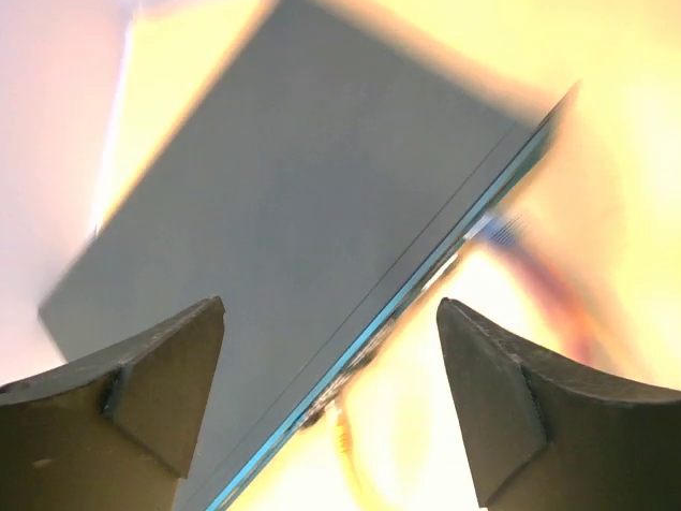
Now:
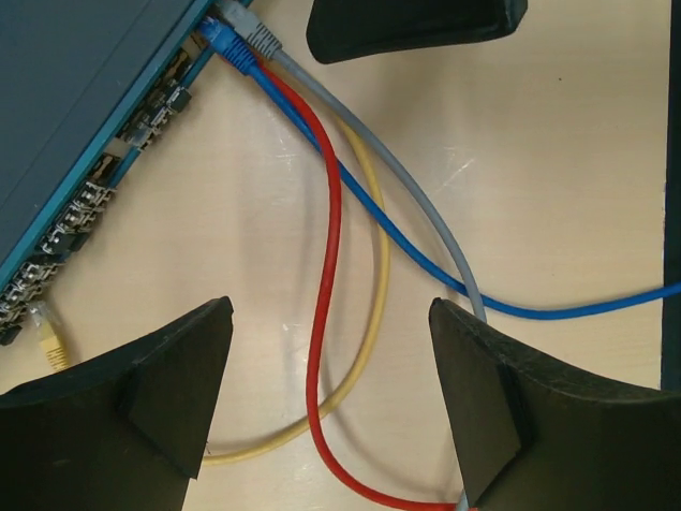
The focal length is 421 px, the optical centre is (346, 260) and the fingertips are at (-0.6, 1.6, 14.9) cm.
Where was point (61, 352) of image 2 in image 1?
[343, 439]
